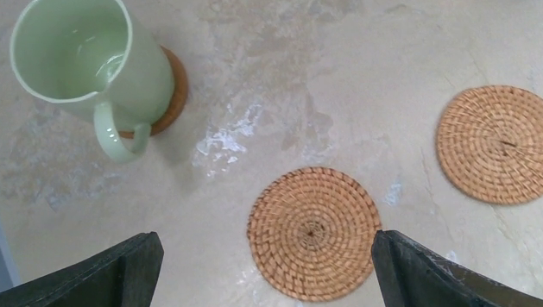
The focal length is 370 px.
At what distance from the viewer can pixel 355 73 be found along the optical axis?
32.0 cm

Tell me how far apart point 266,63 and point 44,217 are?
0.243 m

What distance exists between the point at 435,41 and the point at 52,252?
381 millimetres

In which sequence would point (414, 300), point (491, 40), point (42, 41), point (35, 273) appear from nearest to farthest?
point (414, 300) → point (42, 41) → point (491, 40) → point (35, 273)

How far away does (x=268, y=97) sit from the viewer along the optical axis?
32.8 centimetres

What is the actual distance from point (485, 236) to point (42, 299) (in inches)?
11.60

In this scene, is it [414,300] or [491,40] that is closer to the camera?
[414,300]

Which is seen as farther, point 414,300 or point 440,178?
point 440,178

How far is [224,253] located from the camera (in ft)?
1.004

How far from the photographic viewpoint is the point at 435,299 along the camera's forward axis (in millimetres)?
91

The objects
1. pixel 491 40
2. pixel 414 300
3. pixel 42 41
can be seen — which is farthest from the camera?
pixel 491 40

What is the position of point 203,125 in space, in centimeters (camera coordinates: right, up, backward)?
(-6.0, 2.4, -33.2)

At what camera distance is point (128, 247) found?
0.401 feet

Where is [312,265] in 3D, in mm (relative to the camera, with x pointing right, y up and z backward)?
(32, -89, -289)

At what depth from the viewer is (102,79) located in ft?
1.123

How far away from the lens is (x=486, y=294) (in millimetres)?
78

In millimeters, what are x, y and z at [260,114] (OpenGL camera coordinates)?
(-9, 34, -326)

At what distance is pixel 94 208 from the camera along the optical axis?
33.2 cm

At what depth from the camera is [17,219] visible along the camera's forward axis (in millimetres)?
342

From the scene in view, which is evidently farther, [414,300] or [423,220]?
[423,220]

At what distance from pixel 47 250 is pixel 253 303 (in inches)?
7.56

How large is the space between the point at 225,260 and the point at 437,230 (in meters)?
0.172

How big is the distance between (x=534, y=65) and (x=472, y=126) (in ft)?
0.247
